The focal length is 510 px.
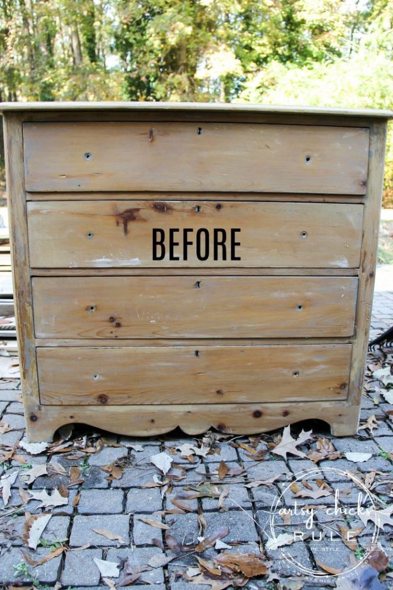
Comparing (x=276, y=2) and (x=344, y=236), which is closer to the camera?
(x=344, y=236)

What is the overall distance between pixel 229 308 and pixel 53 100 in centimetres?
1316

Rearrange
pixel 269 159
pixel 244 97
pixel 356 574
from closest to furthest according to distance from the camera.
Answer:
pixel 356 574
pixel 269 159
pixel 244 97

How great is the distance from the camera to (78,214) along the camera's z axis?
2.34 meters

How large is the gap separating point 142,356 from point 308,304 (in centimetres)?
86

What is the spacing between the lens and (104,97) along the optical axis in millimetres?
12367

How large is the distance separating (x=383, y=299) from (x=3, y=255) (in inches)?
157

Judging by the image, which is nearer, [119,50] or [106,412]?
[106,412]

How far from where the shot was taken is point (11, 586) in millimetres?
1673

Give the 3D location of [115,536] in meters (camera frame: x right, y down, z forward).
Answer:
(-0.30, 0.91, 1.92)

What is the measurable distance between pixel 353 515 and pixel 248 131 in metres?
1.69

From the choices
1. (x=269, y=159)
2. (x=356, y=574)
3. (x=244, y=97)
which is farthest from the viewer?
(x=244, y=97)

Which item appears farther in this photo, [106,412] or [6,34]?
[6,34]

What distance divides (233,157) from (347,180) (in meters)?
0.55

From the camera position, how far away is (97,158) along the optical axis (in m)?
2.29

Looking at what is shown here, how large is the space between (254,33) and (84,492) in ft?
43.9

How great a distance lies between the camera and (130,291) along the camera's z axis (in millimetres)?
2428

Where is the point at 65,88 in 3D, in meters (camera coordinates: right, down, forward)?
(-3.23, -5.11, 12.59)

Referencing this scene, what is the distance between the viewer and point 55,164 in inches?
90.2

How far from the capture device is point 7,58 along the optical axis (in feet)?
43.1

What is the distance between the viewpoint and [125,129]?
7.47ft

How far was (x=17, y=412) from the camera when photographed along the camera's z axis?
9.77 feet

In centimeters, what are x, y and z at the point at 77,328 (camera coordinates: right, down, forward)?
(-57, 16, 245)
